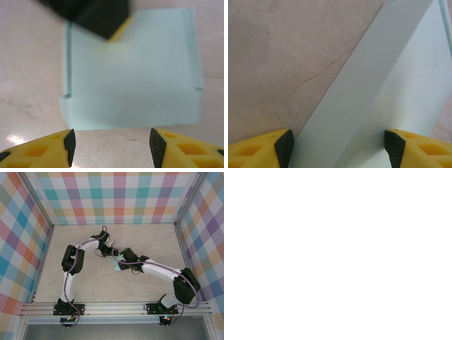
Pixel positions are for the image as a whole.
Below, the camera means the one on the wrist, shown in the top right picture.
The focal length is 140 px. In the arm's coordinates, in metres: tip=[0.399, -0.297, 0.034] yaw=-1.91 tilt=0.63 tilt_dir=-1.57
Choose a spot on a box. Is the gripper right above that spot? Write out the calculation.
Box: at (375, 91)
Where the gripper would land: (339, 136)
Error right in the image ~ 0.012 m
Error up in the image ~ 0.035 m
Image right, in the arm's axes = (cos(yaw), sin(yaw)) = (cos(-1.91), sin(-1.91)) = (-0.333, -0.943)
Image up, in the arm's axes = (-sin(yaw), cos(yaw)) = (0.943, -0.333)
Move = error right * image right + error up * image up = 0.012 * (-0.333, -0.943) + 0.035 * (0.943, -0.333) = (0.029, -0.023) m
Goal = tip + move = (0.399, -0.297) + (0.029, -0.023) = (0.428, -0.320) m
Length of the move = sqrt(0.029**2 + (-0.023)**2) = 0.037 m
Lined up (within 0.02 m)? 0.037 >= 0.02, so no
